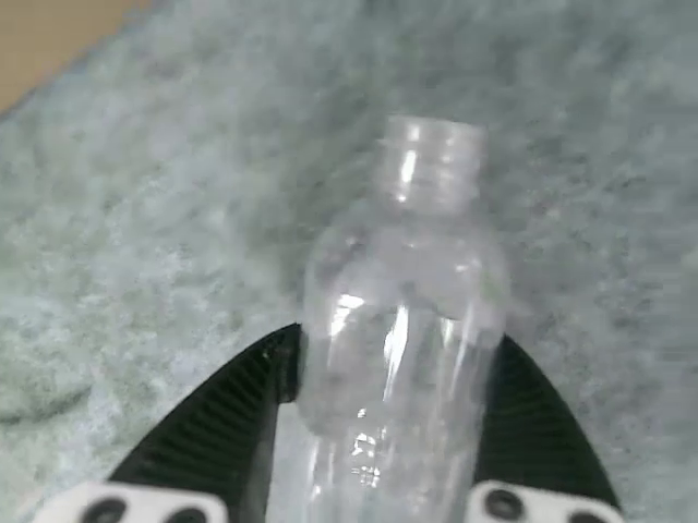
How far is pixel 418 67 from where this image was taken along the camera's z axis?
0.112 metres

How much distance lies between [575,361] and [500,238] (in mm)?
42

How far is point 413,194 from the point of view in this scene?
11.5 centimetres

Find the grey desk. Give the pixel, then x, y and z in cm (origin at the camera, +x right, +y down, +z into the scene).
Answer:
(131, 250), at (-6.3, -0.3, 13.6)

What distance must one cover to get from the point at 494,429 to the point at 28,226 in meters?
0.132

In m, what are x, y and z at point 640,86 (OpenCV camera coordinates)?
(0.062, -0.039, 0.109)

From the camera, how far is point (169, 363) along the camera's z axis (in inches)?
5.79

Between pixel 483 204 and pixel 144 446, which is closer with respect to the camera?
pixel 144 446

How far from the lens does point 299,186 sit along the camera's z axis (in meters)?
0.125

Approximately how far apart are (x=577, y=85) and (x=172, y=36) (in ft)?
0.308

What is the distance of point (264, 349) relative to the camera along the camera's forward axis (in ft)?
0.393

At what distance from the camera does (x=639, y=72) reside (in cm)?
10.8

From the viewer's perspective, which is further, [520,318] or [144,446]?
[520,318]

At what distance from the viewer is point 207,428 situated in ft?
0.308

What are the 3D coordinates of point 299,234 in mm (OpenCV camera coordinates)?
(-16, -7, 129)

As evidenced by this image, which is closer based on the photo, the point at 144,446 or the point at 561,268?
the point at 144,446

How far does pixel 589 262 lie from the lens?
12.3 cm

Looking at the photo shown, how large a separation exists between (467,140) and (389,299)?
0.042 meters
